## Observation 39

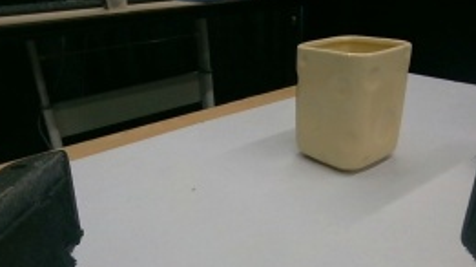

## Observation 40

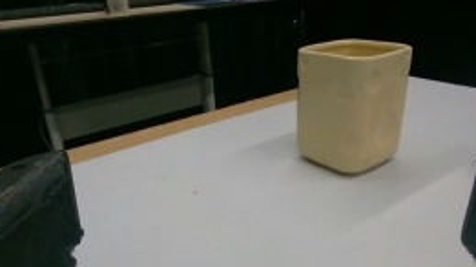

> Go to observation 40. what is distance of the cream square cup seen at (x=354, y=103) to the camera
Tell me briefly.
Roughly 33.9 centimeters from the viewpoint.
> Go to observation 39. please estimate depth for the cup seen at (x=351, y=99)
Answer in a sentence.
I'd say 33.8 centimeters.
